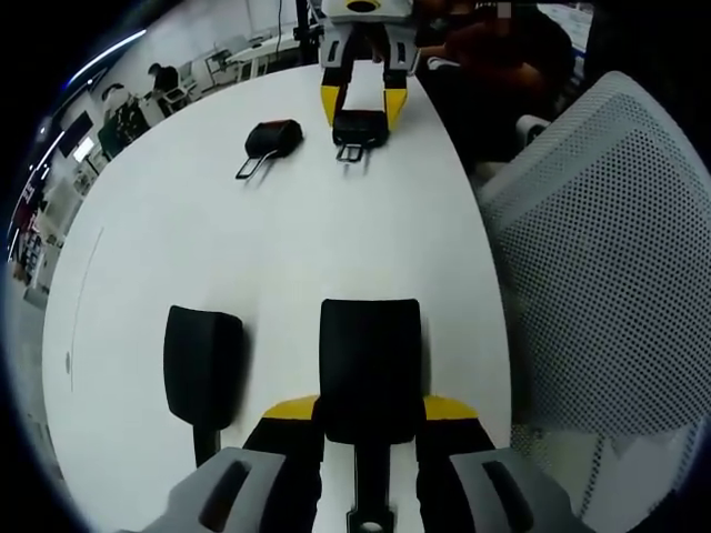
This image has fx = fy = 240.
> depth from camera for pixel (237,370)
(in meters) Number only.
0.127
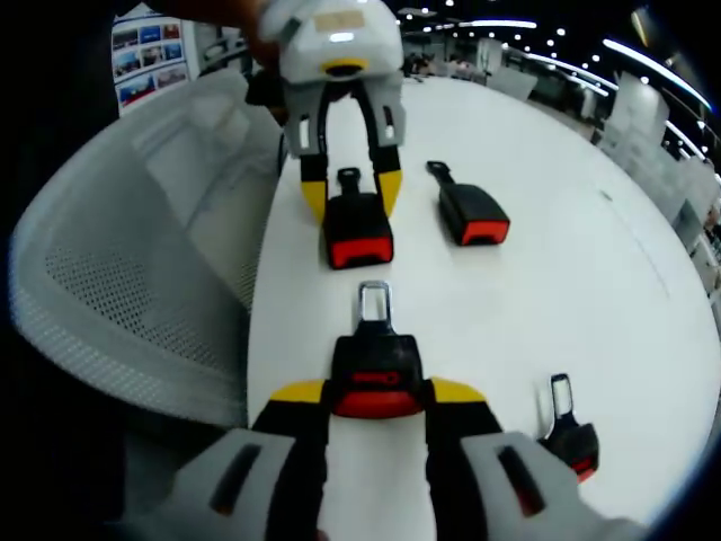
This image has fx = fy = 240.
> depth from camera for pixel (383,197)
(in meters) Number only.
0.194
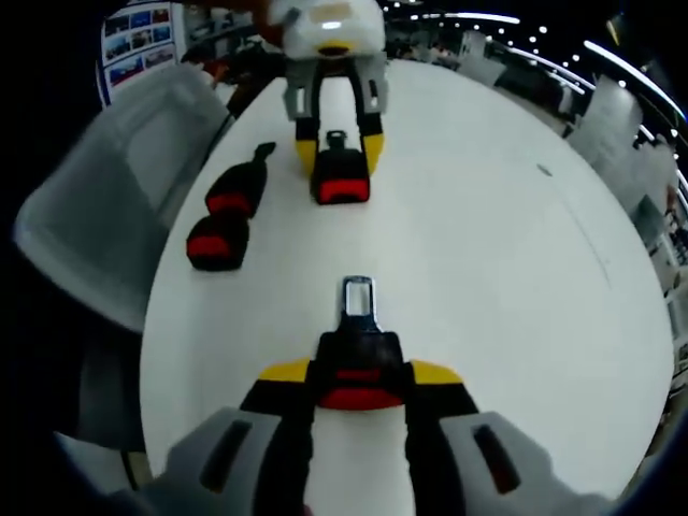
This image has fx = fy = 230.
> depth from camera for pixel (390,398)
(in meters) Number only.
0.104
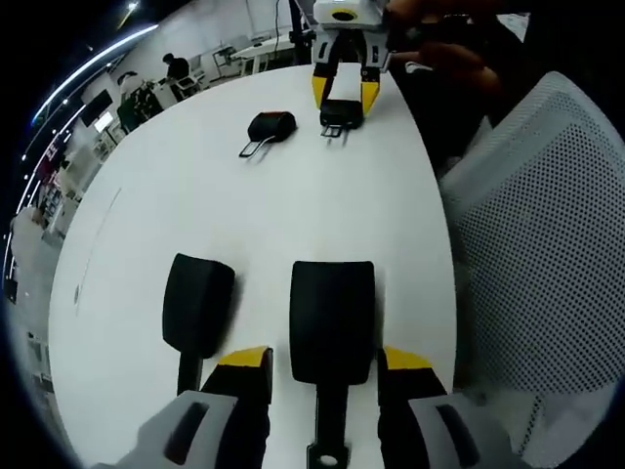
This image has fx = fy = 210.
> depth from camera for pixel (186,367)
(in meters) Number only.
0.118
